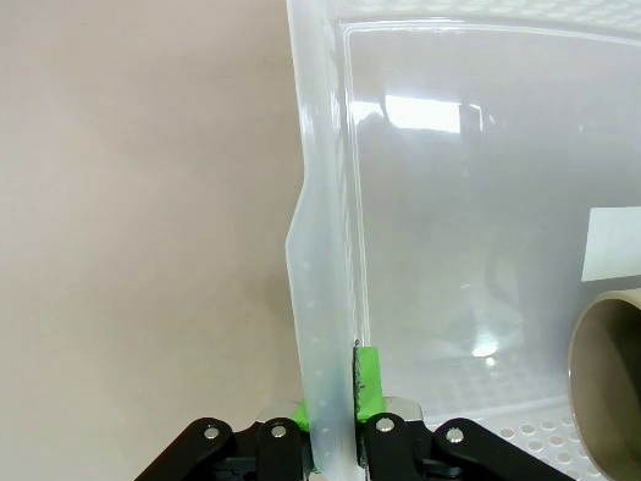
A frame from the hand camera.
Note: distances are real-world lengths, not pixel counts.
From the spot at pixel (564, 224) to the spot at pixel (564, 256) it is 2 centimetres.
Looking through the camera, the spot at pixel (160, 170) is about 21 centimetres away.
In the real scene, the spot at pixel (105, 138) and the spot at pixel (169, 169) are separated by 4 centimetres, point to point.
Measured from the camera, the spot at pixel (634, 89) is 17 centimetres away.
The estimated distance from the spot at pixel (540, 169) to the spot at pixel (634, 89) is 7 centimetres.
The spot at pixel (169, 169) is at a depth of 21 centimetres.
